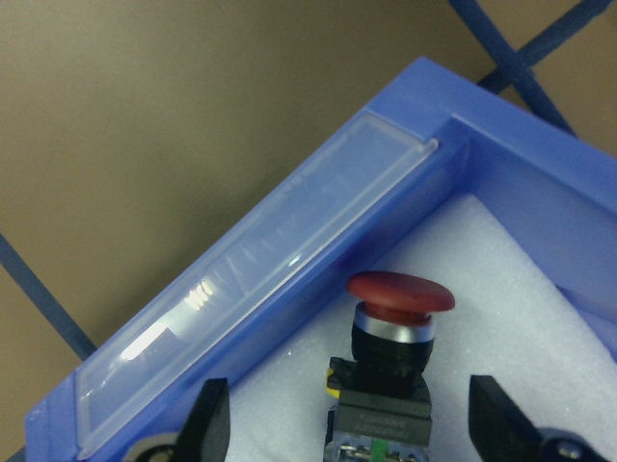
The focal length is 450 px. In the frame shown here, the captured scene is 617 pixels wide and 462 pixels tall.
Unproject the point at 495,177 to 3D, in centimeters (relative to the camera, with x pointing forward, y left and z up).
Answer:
(15.3, -6.1, 1.9)

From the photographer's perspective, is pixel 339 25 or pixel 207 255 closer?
pixel 207 255

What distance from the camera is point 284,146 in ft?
0.692

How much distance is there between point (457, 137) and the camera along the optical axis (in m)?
0.140

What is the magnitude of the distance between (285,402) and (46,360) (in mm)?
125

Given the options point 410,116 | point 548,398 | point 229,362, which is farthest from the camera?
point 548,398

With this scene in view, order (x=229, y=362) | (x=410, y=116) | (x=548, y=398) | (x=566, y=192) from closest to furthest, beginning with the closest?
1. (x=566, y=192)
2. (x=410, y=116)
3. (x=229, y=362)
4. (x=548, y=398)

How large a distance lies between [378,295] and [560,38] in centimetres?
15.0

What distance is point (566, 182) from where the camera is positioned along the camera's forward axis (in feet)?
0.390

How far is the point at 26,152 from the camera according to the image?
0.213 meters

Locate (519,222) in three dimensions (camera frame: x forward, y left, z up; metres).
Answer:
(0.171, -0.077, 0.004)

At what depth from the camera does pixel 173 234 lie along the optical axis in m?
0.217

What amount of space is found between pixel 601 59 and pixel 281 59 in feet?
0.478

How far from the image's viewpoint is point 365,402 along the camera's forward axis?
153 millimetres

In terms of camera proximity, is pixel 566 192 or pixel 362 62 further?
pixel 362 62

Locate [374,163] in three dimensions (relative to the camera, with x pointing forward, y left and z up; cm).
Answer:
(14.6, -1.9, 2.3)

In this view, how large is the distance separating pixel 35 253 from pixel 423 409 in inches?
7.63

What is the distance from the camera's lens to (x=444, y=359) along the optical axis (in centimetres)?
20.2

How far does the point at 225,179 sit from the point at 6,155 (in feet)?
0.347

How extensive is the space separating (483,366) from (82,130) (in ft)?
0.705

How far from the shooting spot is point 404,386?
0.514ft

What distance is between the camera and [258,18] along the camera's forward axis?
20.3cm

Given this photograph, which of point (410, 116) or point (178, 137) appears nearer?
point (410, 116)
